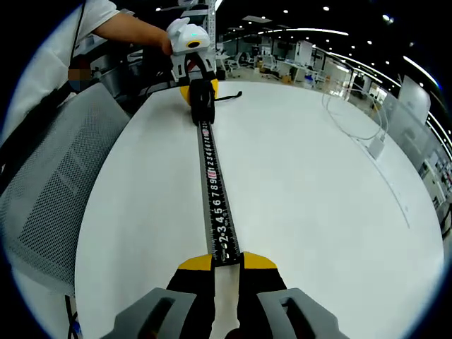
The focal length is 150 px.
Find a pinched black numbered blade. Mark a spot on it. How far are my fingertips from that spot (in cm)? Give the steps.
Where the fingertips would meet: pixel (232, 247), depth ≈ 12.5 cm
Pinched black numbered blade: pixel (223, 239), depth ≈ 12.3 cm
Forward = object depth - fingertip depth = 12.3 - 12.5 = -0.2 cm
Right of the fingertips ≈ -0.8 cm
Down from the fingertips ≈ -0.9 cm
Total distance = √(forward² + right² + down²) = √((-0.2)² + (-0.8)² + (-0.9)²) = 1.2 cm
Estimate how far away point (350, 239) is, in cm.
13.2
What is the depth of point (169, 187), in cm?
18.0
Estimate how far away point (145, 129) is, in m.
0.28
